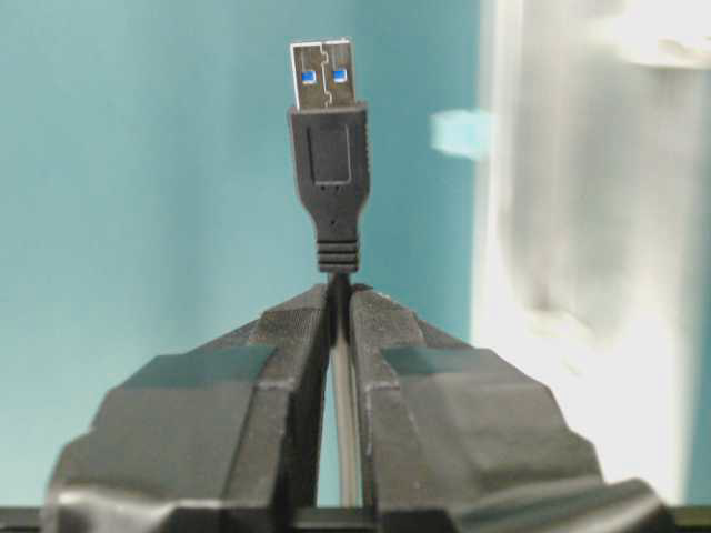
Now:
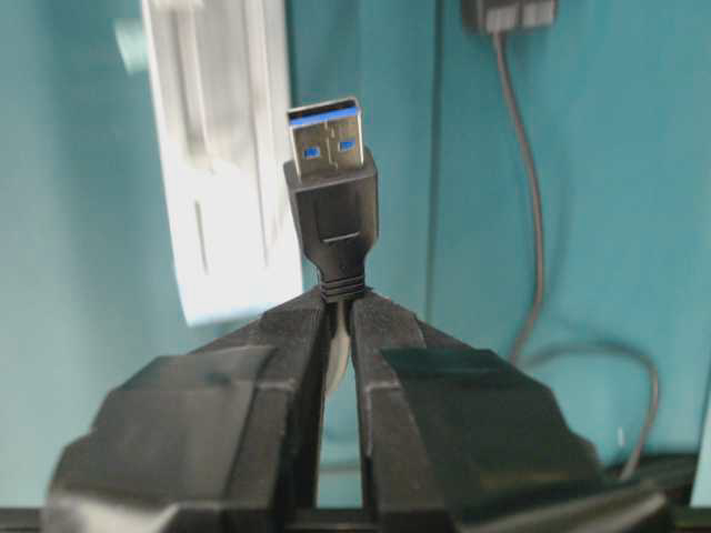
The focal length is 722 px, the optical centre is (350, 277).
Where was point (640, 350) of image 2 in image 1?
out of view
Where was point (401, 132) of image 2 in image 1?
out of view
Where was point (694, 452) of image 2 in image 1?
out of view
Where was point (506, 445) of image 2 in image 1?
on the gripper
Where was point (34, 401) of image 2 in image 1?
out of view
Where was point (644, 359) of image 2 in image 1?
out of view
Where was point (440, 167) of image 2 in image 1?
out of view
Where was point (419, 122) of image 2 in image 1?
out of view
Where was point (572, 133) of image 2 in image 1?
out of view
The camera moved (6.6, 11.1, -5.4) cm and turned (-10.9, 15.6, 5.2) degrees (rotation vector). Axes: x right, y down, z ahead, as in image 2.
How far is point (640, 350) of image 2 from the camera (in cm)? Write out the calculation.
Match in image 1: out of view, so can't triangulate
Depth by eye ≈ 42.2 cm
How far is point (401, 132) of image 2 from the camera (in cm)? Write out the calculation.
Match in image 1: out of view, so can't triangulate
Depth by eye ≈ 33.6 cm
